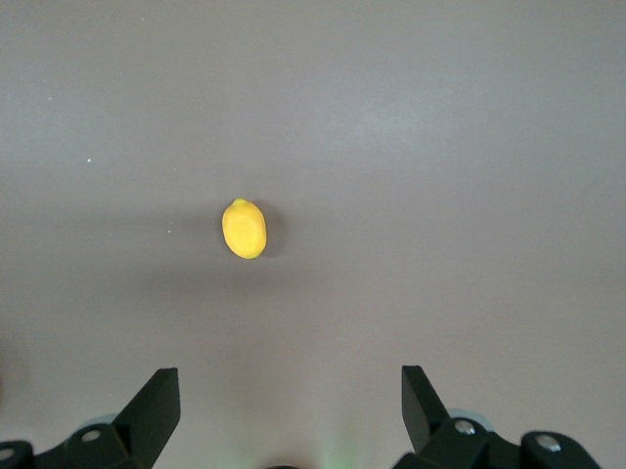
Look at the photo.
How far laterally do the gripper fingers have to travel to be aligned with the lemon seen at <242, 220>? Left: 89 millimetres.
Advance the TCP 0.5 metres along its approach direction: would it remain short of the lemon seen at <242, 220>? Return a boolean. False
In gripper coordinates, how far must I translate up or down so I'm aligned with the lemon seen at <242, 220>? Up: 38 millimetres.
